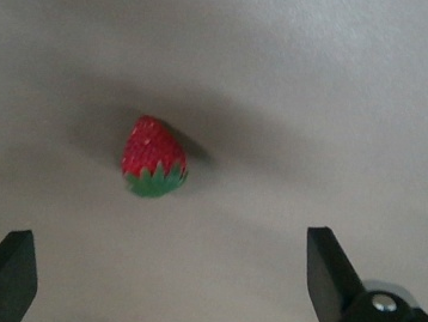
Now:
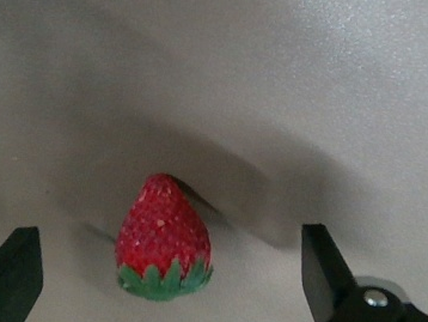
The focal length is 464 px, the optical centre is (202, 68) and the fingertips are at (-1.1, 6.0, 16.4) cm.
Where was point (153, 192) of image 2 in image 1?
[141, 125]
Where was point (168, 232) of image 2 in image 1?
[152, 146]
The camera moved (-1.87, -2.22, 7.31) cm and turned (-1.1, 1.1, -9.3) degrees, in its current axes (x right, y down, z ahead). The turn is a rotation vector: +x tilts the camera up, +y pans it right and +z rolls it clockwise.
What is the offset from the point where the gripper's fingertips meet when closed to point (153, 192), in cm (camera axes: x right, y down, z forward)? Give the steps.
Match in image 1: (141, 125)
Lens distortion: small
With the camera's turn undone = (141, 125) rotated by (1.1, -1.1, 9.3) degrees = (124, 105)
Disparity in y = 105 − 192 = -87 px
Pixels from centre = 105 − 68 = 37 px
Depth = (focal length × move down − pixels from centre × move ahead) / disparity = (464 × (-2.22) − 37 × 7.31) / (-87) = (-1030.08 − 270.47) / (-87) = -1300.55 / (-87) = 14.9 cm
Right of the camera = (x − centre x) × depth / focal length = (153 − 202) × 14.9 / 464 = -1.6 cm
Down from the camera = (y − centre y) × depth / focal length = (192 − 68) × 14.9 / 464 = 4.0 cm
Offset = (right, down, depth) − fingertips = (-1.6, 4.0, 14.9) − (-1.1, 6.0, 16.4) = (-0.5, -2.0, -1.5) cm
If I closed now, would that point be between the fingertips? no
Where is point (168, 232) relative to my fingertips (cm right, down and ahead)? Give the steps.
Match in image 1: (152, 146)
Lens distortion: small
With the camera's turn undone = (152, 146) rotated by (1.1, -1.1, 9.3) degrees = (132, 127)
Disparity in y = 127 − 232 = -105 px
Pixels from centre = 127 − 68 = 59 px
Depth = (focal length × move down − pixels from centre × move ahead) / disparity = (464 × (-2.22) − 59 × 7.31) / (-105) = (-1030.08 − 431.29) / (-105) = -1461.37 / (-105) = 13.9 cm
Right of the camera = (x − centre x) × depth / focal length = (168 − 202) × 13.9 / 464 = -1.0 cm
Down from the camera = (y − centre y) × depth / focal length = (232 − 68) × 13.9 / 464 = 4.9 cm
Offset = (right, down, depth) − fingertips = (-1.0, 4.9, 13.9) − (-1.1, 6.0, 16.4) = (0.1, -1.1, -2.5) cm
If I closed now, would that point be between the fingertips? maybe
